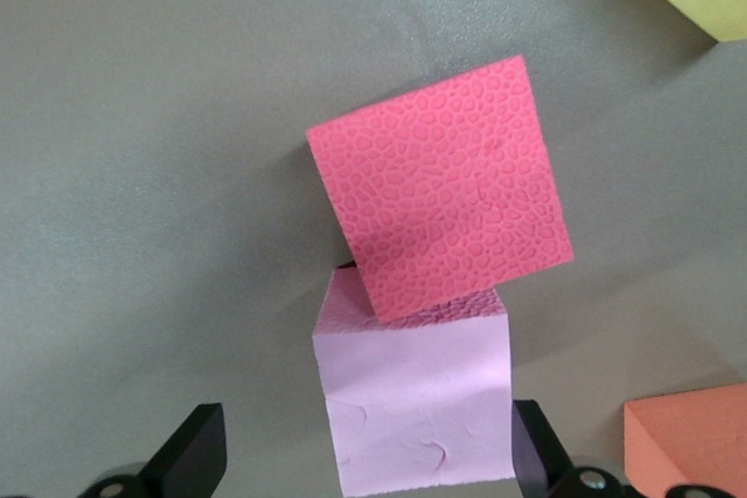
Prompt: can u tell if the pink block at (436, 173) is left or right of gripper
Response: Hmm, right.

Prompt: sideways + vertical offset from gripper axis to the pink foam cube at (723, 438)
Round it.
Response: Shift 14cm right and 3cm down.

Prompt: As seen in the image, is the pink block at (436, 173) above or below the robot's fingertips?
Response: The pink block at (436, 173) appears above the robot's fingertips in the image.

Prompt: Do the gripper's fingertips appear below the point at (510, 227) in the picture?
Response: Yes.

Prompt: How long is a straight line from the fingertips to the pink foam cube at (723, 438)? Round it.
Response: The pink foam cube at (723, 438) is 15cm away.

